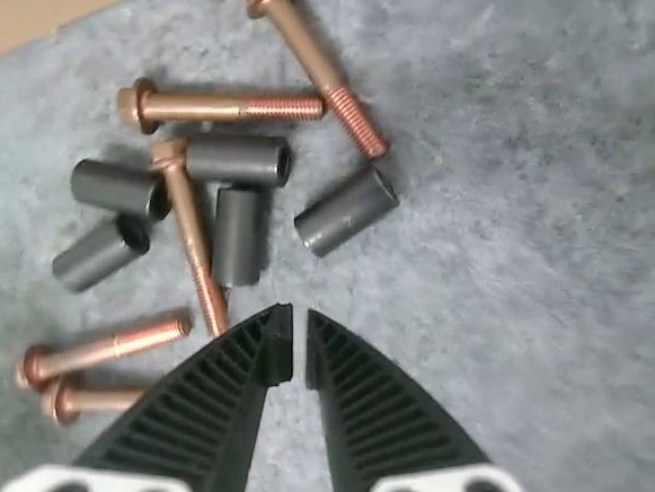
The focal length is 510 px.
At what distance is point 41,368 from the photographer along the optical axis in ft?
0.676

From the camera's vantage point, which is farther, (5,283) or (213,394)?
(5,283)

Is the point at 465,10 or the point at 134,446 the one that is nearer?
the point at 134,446

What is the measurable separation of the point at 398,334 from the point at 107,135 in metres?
0.138

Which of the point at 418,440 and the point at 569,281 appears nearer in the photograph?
the point at 418,440

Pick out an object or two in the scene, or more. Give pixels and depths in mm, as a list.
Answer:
- grey carpet (547,193): 173 mm

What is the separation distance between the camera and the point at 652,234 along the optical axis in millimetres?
168

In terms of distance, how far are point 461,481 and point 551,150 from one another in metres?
0.129

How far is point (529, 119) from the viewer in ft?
0.561

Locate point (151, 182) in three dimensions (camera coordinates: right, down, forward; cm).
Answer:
(-6.3, -2.3, 18.4)

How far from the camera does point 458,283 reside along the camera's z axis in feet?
0.599

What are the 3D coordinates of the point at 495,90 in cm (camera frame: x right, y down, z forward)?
(5.7, -5.3, 17.2)

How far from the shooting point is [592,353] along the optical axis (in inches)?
6.94

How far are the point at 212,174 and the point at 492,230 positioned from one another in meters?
0.101

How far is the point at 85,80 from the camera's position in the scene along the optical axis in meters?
0.203

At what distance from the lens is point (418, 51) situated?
0.176m

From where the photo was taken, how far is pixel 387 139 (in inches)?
7.14

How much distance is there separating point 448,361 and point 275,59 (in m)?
0.128
